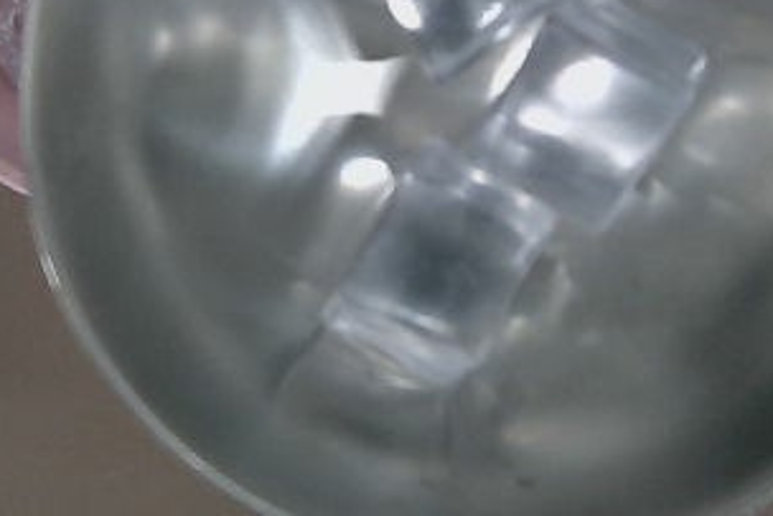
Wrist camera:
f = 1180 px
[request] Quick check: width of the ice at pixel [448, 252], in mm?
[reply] 20
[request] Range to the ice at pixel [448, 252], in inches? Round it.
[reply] 6
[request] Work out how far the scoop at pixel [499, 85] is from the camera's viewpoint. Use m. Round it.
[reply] 0.16
